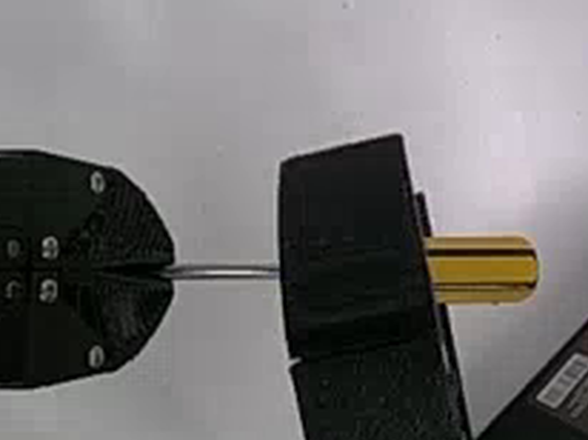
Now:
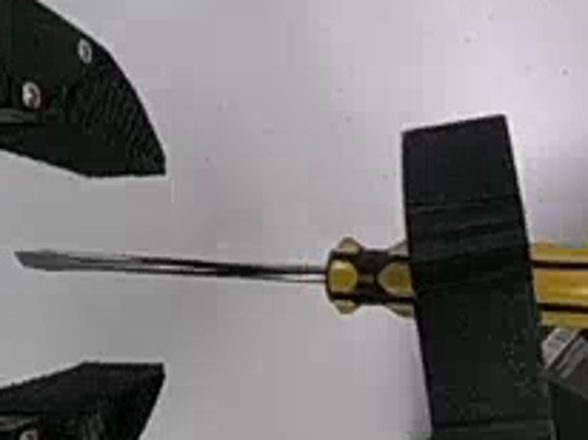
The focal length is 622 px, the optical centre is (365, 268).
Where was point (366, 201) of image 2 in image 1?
hidden
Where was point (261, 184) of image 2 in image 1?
[260, 230]
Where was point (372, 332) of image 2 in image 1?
hidden
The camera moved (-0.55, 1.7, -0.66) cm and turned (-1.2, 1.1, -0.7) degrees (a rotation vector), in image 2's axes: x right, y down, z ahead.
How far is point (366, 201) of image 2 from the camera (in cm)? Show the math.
In image 1: hidden, so can't triangulate
Estimated depth ~ 36.0 cm
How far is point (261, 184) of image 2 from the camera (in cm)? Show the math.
In image 1: (260, 230)
Lens distortion: small
Corrected for the turn = (260, 230) rotated by (1.2, -1.1, 0.7) degrees = (248, 215)
Disparity in y = 215 - 184 = 31 px
Pixels from centre = 215 - 268 = -53 px
Depth = (focal length * move down - pixels from centre * move ahead) / disparity = (622 * 1.7 - (-53) * (-0.66)) / 31 = (1057.4 - 34.98) / 31 = 1022.42 / 31 = 33.0 cm
